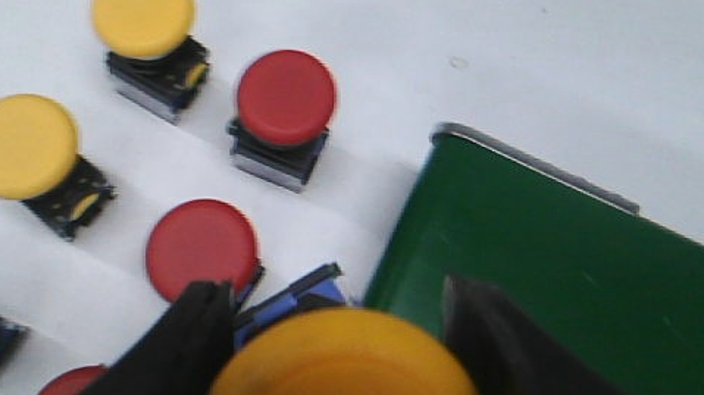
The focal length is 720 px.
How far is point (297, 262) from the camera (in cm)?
32.0
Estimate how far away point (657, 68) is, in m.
0.371
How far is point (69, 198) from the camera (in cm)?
28.1
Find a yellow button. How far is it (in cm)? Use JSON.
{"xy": [21, 141], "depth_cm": 24.9}
